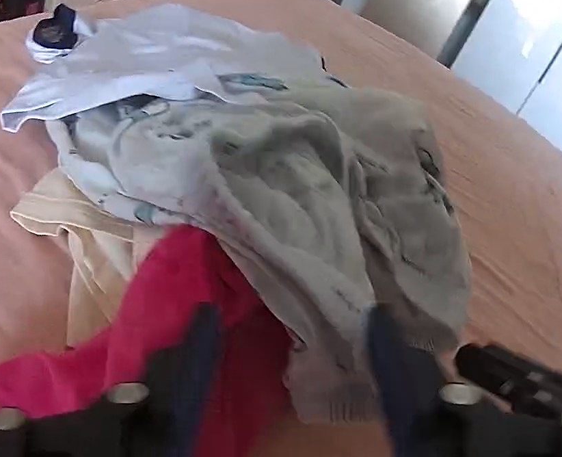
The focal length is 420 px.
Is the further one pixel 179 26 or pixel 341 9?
pixel 341 9

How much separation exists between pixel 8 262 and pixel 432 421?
213 mm

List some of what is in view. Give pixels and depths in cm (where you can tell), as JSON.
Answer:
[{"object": "grey printed garment", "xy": [332, 201]}, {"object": "white shirt", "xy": [161, 57], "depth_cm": 33.3}]

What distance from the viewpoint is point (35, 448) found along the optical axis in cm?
6.7

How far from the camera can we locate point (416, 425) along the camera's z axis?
0.076 metres

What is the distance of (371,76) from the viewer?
2.236 ft

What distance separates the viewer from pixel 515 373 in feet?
0.510

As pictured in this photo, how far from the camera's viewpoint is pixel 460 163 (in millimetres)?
561

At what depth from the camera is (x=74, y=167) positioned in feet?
0.681

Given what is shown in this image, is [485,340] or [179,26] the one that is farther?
[179,26]

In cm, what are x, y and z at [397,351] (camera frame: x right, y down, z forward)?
(2.9, 3.2, 10.2)

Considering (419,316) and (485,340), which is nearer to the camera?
(419,316)

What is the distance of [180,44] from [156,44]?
23mm

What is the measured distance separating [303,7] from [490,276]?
2.578 feet

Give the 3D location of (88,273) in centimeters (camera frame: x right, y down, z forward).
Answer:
(-10.2, 2.5, 20.7)

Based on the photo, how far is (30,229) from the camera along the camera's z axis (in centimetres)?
20.9

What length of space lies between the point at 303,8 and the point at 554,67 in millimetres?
1400

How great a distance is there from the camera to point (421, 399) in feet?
0.270
